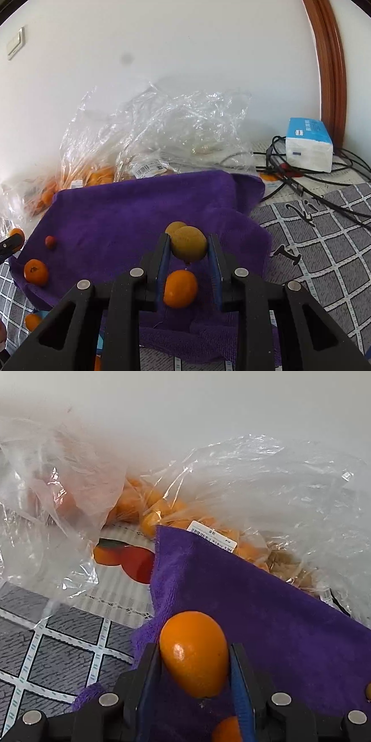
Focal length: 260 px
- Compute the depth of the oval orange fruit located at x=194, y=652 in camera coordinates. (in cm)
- 9.9 cm.
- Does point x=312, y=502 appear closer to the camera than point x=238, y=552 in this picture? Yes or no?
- No.
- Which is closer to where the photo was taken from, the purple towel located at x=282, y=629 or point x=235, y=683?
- Point x=235, y=683.
